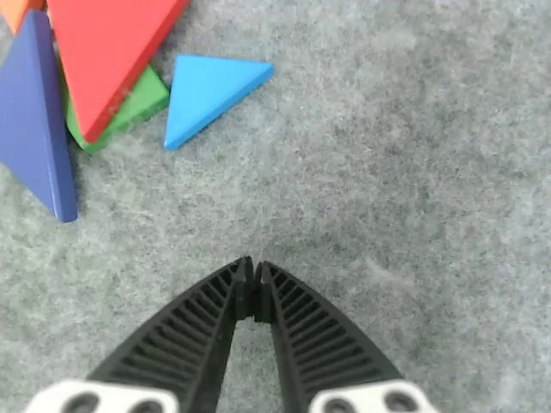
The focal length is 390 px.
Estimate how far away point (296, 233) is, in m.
0.144
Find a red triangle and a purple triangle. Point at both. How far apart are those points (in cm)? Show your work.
Red triangle: at (108, 47), depth ≈ 12.9 cm
Purple triangle: at (34, 120), depth ≈ 12.9 cm
Offset in the image plane ≈ 3.4 cm
Depth offset = 12.9 - 12.9 = 0.0 cm
Total distance = sqrt(offset in the image plane^2 + depth offset^2) = sqrt(3.4^2 + 0.0^2) = 3.4 cm
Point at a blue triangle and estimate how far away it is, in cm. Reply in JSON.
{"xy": [207, 90], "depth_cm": 13.6}
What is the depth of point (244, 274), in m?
0.114
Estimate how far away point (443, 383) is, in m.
0.139
